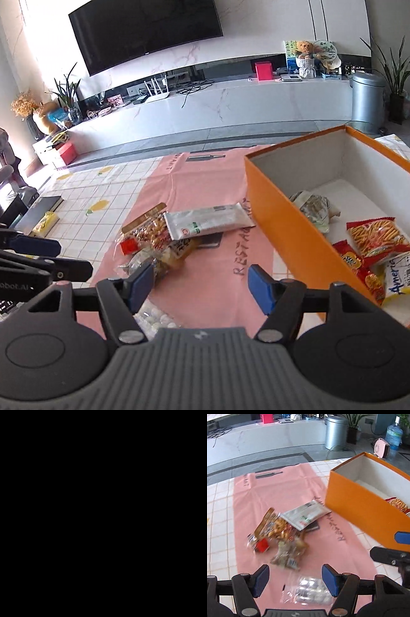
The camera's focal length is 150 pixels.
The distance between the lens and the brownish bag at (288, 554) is 28.8 cm.
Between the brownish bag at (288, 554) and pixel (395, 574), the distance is 25.5 cm.
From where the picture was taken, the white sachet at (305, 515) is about 36.4 cm away.
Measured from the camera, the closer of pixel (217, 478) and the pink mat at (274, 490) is the pink mat at (274, 490).
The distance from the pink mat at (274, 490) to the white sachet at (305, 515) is 15.4 cm.
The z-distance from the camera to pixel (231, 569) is 29.0 cm.
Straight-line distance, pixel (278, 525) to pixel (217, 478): 127.9 cm.
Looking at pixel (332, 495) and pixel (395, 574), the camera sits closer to pixel (395, 574).
